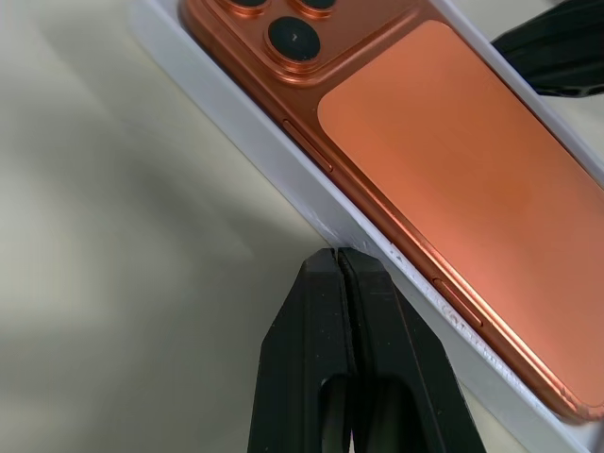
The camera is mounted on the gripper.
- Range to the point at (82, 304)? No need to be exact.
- About 3 in.
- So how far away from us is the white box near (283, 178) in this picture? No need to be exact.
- About 4 in.
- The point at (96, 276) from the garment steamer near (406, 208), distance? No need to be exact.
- Not in this picture.
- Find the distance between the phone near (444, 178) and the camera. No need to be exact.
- About 4 in.
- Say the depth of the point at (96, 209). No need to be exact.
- About 4 in.
